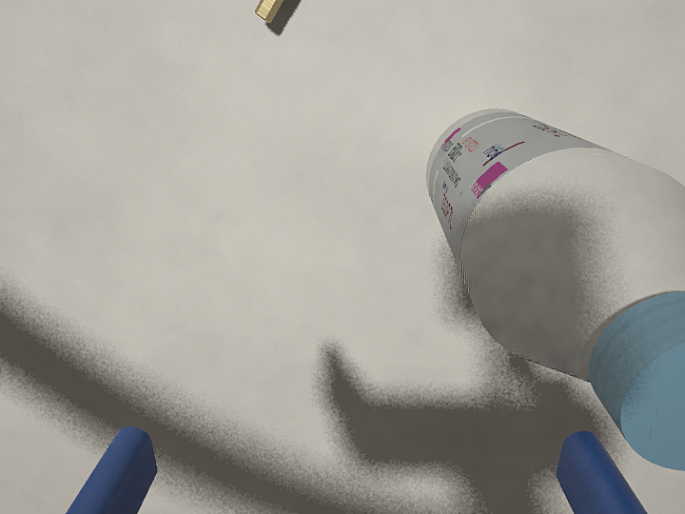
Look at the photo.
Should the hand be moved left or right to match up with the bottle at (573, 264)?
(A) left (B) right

B

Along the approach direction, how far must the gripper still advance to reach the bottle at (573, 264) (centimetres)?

0.9 centimeters

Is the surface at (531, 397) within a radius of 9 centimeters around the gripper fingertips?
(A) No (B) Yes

A

